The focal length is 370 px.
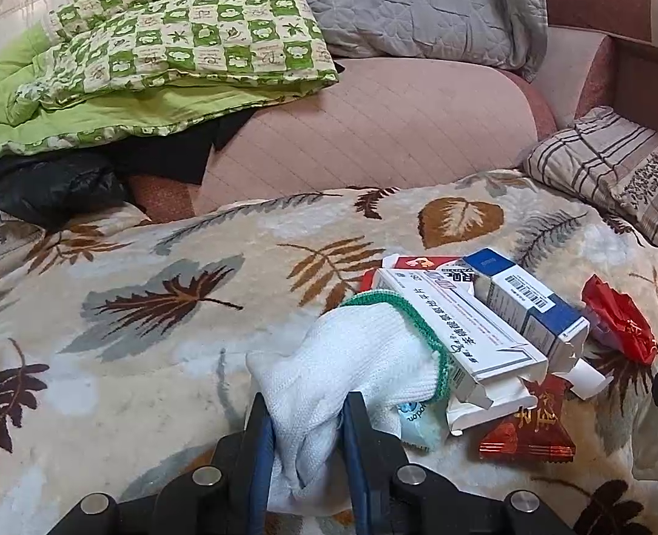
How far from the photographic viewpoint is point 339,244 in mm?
362

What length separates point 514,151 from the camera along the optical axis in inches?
23.21

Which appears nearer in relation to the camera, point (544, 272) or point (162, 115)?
point (544, 272)

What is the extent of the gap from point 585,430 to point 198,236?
39.8 cm

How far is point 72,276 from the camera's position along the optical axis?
324mm

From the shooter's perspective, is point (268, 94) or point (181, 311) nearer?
point (181, 311)

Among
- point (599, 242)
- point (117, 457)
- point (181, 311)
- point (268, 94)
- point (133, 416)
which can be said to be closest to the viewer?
point (117, 457)

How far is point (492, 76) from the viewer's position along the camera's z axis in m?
0.613

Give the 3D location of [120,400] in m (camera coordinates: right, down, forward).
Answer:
(-0.128, 0.079, 0.192)

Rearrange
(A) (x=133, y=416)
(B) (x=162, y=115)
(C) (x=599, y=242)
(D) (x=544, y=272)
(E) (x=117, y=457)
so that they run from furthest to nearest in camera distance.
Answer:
1. (B) (x=162, y=115)
2. (C) (x=599, y=242)
3. (D) (x=544, y=272)
4. (A) (x=133, y=416)
5. (E) (x=117, y=457)

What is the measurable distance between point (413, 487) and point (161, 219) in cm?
50.9

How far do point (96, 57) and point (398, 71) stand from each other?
0.461 m

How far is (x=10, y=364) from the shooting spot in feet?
0.667

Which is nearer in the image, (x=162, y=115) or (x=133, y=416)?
(x=133, y=416)

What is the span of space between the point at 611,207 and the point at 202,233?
0.565m

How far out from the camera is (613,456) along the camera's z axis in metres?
0.149

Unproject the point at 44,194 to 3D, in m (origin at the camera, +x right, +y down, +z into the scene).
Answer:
(-0.334, -0.098, 0.344)

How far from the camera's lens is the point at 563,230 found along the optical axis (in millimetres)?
387

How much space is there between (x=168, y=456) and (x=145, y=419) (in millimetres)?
31

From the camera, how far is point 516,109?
58.5cm

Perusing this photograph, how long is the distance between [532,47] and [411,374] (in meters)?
0.851

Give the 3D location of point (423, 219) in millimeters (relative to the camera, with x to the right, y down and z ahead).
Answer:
(107, -56, 413)

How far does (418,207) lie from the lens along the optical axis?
1.464ft
